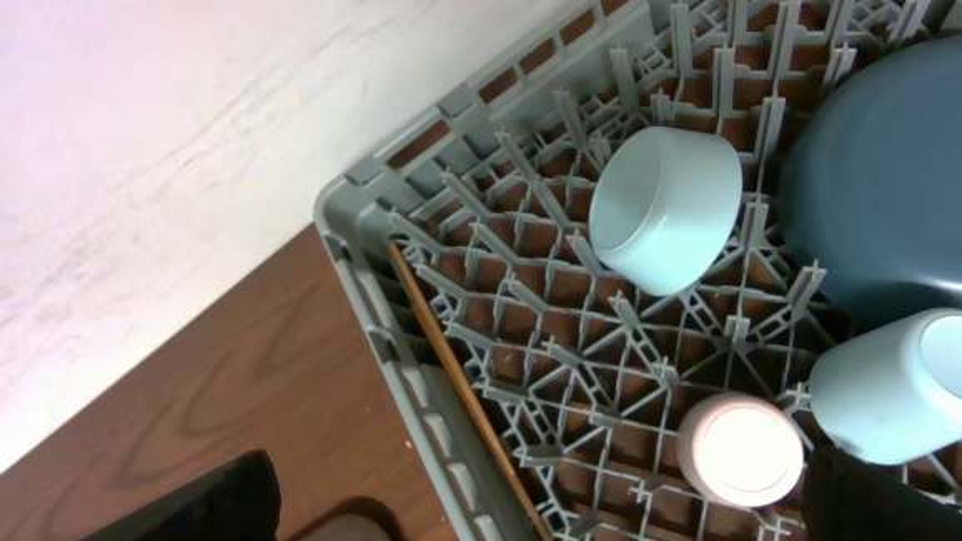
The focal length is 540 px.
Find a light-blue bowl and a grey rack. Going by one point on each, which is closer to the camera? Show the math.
Light-blue bowl: pixel (668, 210), depth ≈ 32.5 cm
Grey rack: pixel (400, 317), depth ≈ 45.1 cm
Comparison: 32.5 < 45.1
Answer: light-blue bowl
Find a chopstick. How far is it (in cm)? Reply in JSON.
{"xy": [475, 415], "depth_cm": 43.1}
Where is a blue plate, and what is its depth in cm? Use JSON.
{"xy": [949, 167], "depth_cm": 30.0}
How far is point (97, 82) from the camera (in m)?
0.364
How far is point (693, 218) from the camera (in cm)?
32.5
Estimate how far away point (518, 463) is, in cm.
42.2
